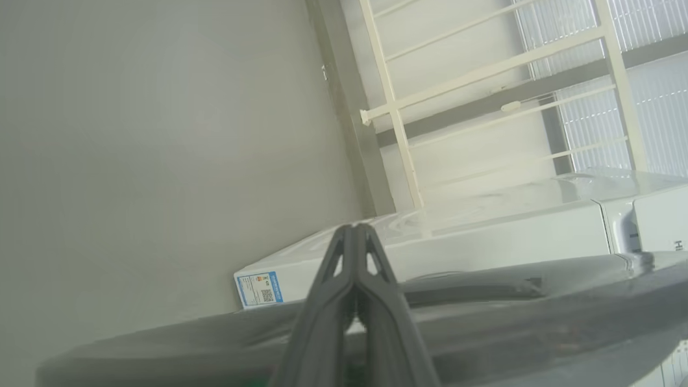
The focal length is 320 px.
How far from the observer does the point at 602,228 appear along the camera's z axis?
39.1 centimetres

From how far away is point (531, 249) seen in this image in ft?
1.410

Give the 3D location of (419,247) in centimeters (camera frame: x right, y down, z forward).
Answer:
(11.7, 8.2, 48.2)

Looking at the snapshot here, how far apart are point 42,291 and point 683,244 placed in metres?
0.853

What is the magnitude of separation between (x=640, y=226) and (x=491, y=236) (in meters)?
0.187

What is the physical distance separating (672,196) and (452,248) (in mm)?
287

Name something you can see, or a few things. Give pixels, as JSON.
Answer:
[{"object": "cream railing", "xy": [487, 73]}]

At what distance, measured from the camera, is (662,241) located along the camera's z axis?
0.371 meters

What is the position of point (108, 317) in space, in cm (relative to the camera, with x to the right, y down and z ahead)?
(-36.4, 19.1, 50.6)

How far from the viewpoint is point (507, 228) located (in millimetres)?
438

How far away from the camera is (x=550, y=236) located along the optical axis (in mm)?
416

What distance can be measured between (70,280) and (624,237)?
774mm

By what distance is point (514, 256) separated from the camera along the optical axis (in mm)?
441

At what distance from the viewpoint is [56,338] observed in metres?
0.444

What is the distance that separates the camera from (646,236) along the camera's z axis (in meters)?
0.376
